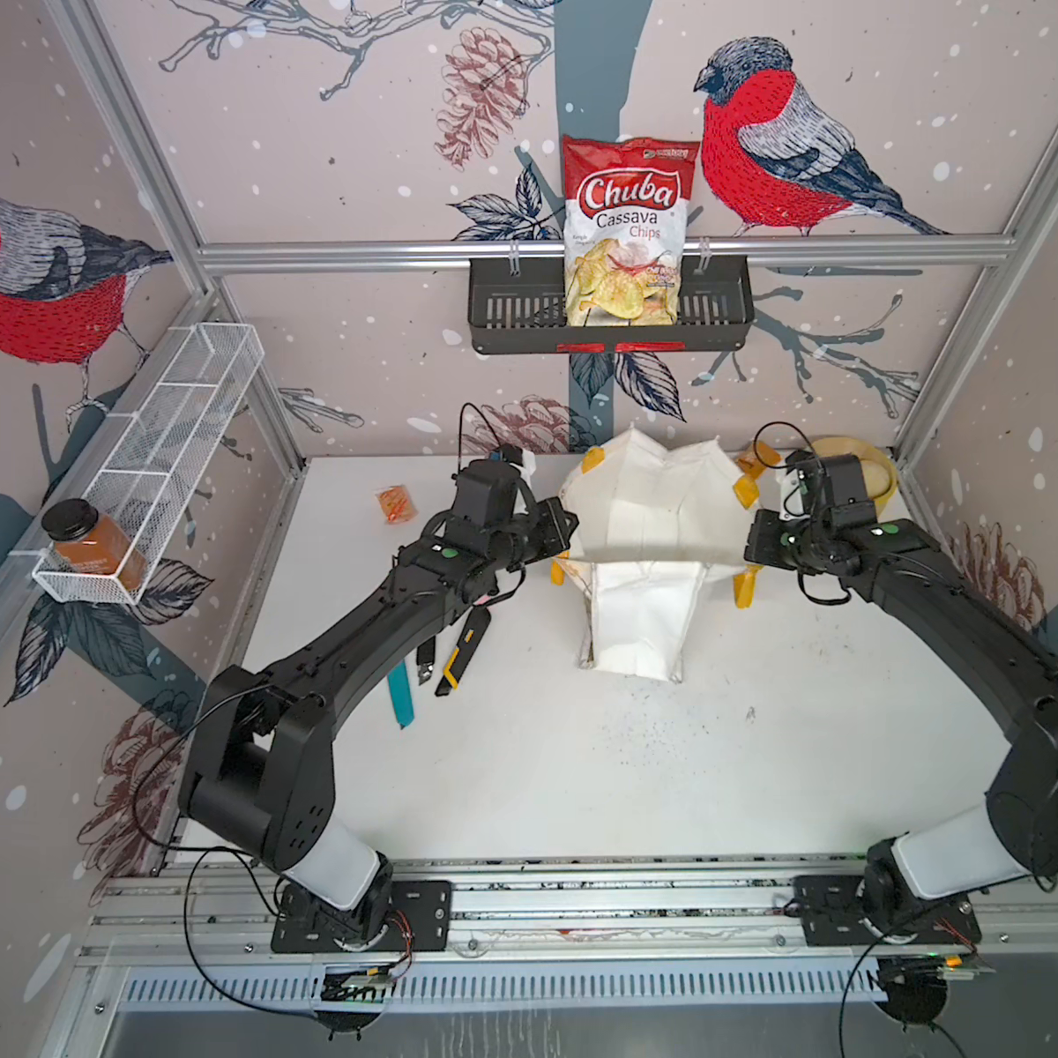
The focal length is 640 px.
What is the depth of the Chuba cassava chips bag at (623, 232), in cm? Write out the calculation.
True size ~ 16.4 cm
Endpoints: (563, 232), (683, 232)
Apparent size = 683 - 563 = 120 px
Distance = focal length * true size / apparent size = 640 * 16.4 / 120 = 87.5 cm
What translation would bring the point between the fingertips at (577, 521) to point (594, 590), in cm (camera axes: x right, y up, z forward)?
2.0, -8.2, -7.3
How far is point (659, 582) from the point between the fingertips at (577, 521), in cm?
14.0
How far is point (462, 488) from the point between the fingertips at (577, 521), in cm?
23.6
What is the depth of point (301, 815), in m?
0.447
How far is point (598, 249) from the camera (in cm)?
87.2
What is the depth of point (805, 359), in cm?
115.5
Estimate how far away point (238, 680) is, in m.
0.457
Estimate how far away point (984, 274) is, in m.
0.988
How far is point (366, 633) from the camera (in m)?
0.524
